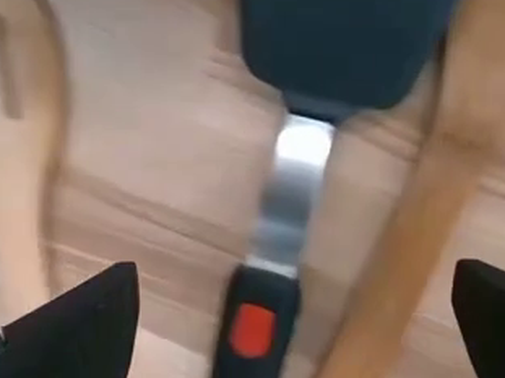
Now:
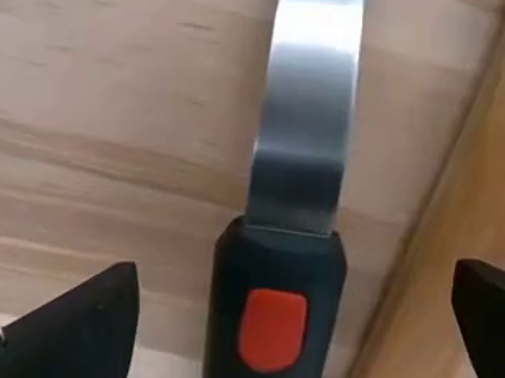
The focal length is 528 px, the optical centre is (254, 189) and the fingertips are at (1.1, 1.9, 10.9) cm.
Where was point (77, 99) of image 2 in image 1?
[164, 184]
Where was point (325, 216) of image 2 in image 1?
[291, 266]
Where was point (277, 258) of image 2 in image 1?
[260, 286]
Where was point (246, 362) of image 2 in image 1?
[235, 351]
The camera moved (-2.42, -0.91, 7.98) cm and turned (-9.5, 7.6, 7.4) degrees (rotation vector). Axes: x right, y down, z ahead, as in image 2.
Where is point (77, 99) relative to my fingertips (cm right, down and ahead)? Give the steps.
Match in image 1: (164, 184)
Lens distortion: small
Without the rotation = (164, 184) rotated by (9.5, -7.6, -7.4) degrees = (82, 111)
Parallax in y = 111 − 99 = 12 px
Pixels from centre = 111 − 189 = -78 px
Depth = (focal length × move down − pixels from centre × move ahead) ÷ parallax = (528 × (-0.91) − (-78) × 7.98) ÷ 12 = (-480.48 − (-622.44)) ÷ 12 = 141.96 ÷ 12 = 11.8 cm
Right of the camera = (x − centre x) × depth ÷ focal length = (77 − 254) × 11.8 ÷ 528 = -4.0 cm
Down from the camera = (y − centre y) × depth ÷ focal length = (99 − 189) × 11.8 ÷ 528 = -2.0 cm
From the fingertips = (right, down, depth) − fingertips = (-4.0, -2.0, 11.8) − (1.1, 1.9, 10.9) = (-5.1, -3.9, 0.9) cm
Between the fingers? no
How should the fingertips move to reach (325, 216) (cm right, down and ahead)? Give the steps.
Match in image 1: (291, 266)
Lens distortion: small
Without the rotation = (291, 266) rotated by (9.5, -7.6, -7.4) degrees = (225, 177)
Parallax in x = 225 − 325 = -100 px
Pixels from centre = 225 − 254 = -29 px
Depth = (focal length × move right − pixels from centre × move ahead) ÷ parallax = (528 × (-2.42) − (-29) × 7.98) ÷ (-100) = (-1277.76 − (-231.42)) ÷ (-100) = -1046.34 ÷ (-100) = 10.5 cm
Right of the camera = (x − centre x) × depth ÷ focal length = (325 − 254) × 10.5 ÷ 528 = 1.4 cm
Down from the camera = (y − centre y) × depth ÷ focal length = (216 − 189) × 10.5 ÷ 528 = 0.5 cm
From the fingertips = (right, down, depth) − fingertips = (1.4, 0.5, 10.5) − (1.1, 1.9, 10.9) = (0.3, -1.4, -0.4) cm
Between the fingers? maybe
